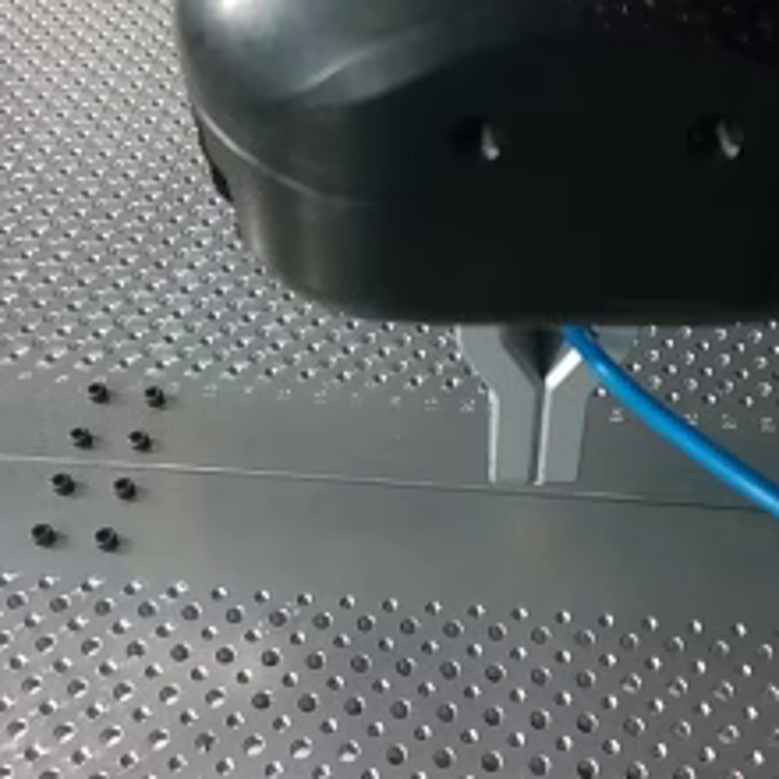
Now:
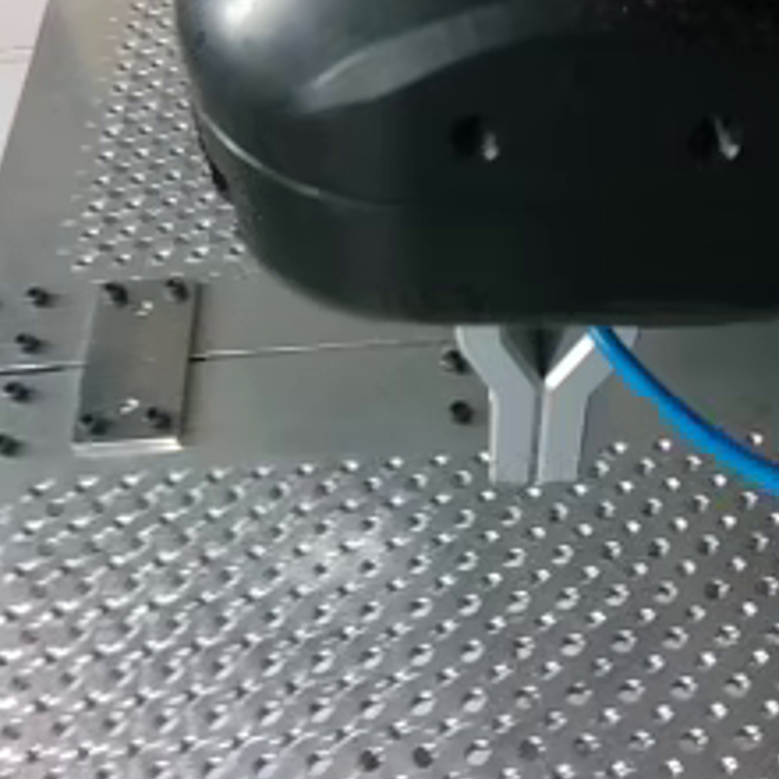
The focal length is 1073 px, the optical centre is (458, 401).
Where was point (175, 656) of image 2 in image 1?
out of view
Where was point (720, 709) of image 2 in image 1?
out of view
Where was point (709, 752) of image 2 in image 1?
out of view
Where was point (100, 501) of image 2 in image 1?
out of view
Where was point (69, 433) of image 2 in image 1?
out of view
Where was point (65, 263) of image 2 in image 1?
out of view
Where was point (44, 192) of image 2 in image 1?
out of view
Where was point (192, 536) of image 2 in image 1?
out of view
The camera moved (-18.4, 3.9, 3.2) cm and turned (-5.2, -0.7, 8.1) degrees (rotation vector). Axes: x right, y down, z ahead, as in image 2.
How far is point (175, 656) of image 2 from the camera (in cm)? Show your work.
Match in image 1: out of view, so can't triangulate
Estimated depth: about 43.3 cm
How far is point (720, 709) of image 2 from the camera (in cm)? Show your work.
Match in image 1: out of view, so can't triangulate
Estimated depth: about 40.6 cm
